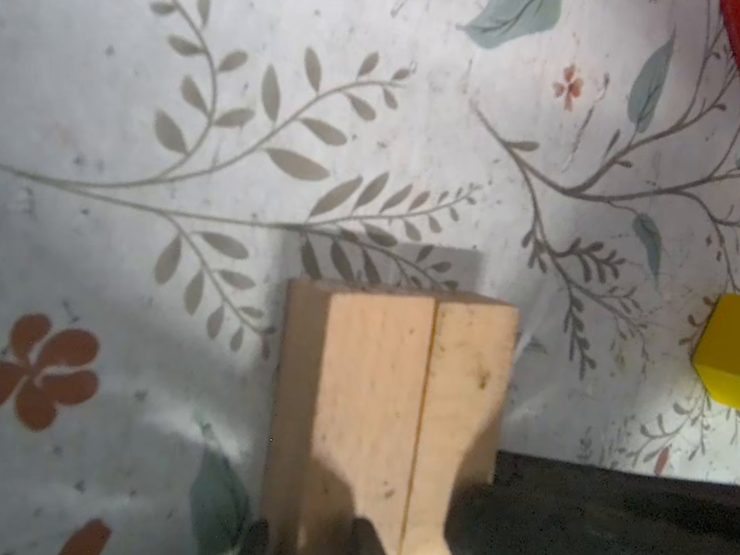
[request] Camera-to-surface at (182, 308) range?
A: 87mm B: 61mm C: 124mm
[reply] A
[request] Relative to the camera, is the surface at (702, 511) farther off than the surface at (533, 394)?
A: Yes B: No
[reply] B
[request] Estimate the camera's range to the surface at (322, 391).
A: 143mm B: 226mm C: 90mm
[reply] C
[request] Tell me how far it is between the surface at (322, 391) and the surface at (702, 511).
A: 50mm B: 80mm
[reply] B
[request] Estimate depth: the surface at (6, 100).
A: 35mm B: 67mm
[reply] B
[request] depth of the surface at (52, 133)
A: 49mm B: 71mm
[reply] B
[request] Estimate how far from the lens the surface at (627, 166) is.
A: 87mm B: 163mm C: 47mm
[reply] B
